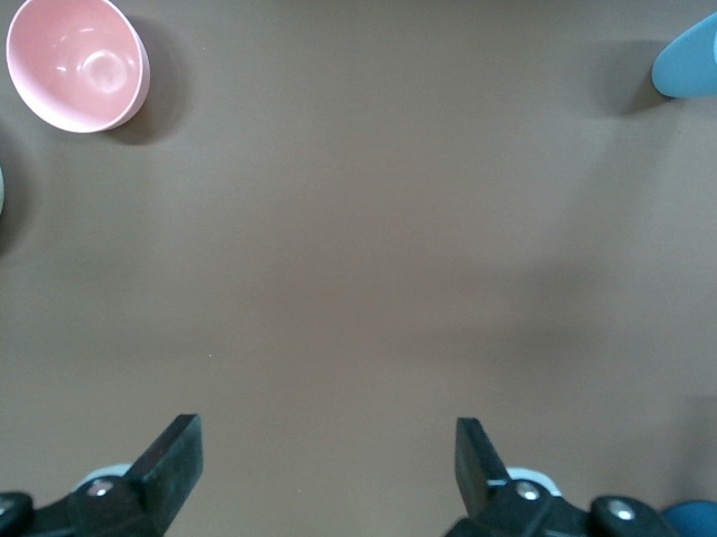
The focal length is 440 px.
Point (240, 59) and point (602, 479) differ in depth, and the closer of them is point (240, 59).
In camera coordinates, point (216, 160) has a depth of 497 millimeters.
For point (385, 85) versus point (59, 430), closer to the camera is point (385, 85).
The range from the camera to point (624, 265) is 511 millimeters.
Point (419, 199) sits 499 millimeters from the camera.
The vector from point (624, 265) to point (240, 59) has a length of 502 millimeters.
